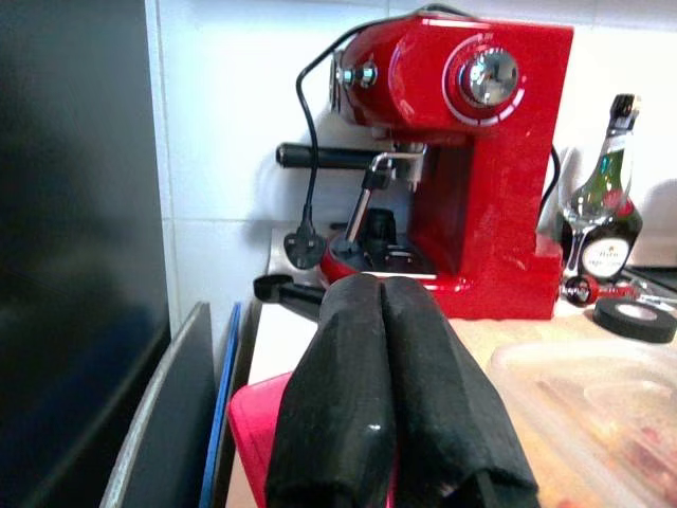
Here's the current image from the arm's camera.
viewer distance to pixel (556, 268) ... 44 cm
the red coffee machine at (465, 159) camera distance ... 42 cm
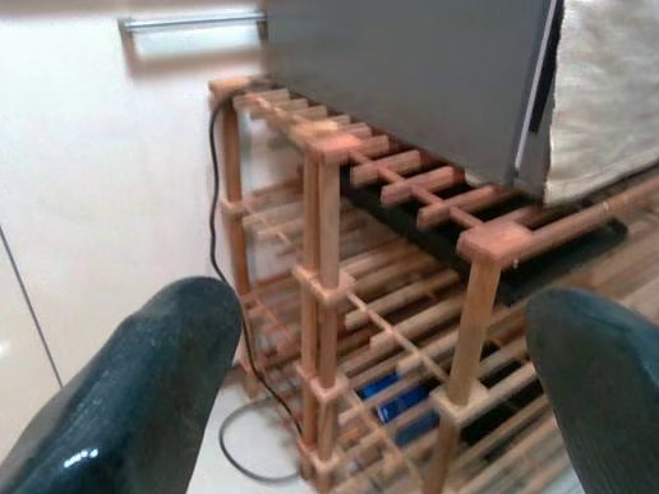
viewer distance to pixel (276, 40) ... 66 cm
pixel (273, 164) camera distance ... 79 cm
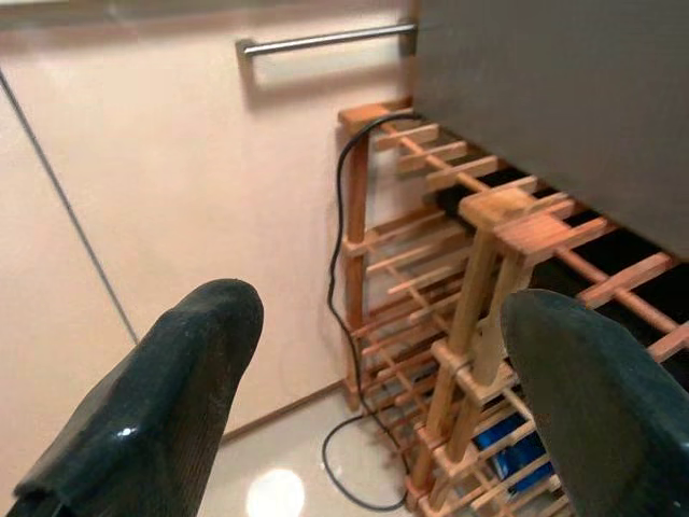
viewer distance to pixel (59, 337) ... 49 cm
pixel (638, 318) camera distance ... 29 cm
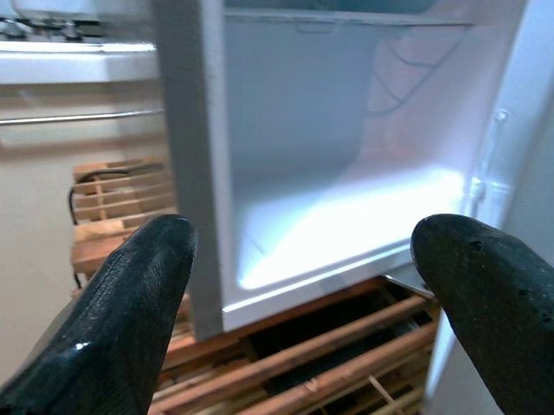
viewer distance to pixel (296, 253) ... 34 cm
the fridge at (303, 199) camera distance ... 43 cm
